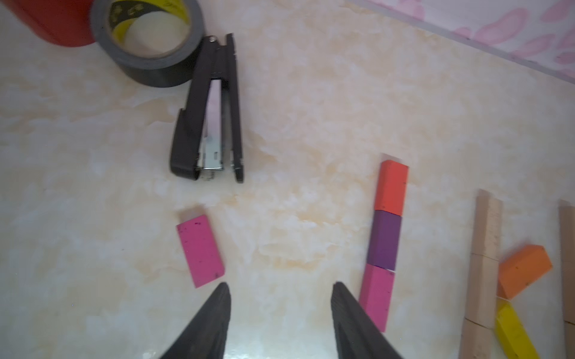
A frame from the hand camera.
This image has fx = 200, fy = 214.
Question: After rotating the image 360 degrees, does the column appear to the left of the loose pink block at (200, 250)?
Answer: no

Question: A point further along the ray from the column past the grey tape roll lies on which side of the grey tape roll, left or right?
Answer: left

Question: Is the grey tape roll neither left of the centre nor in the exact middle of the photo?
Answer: no

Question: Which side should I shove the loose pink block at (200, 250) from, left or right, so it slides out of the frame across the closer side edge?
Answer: right

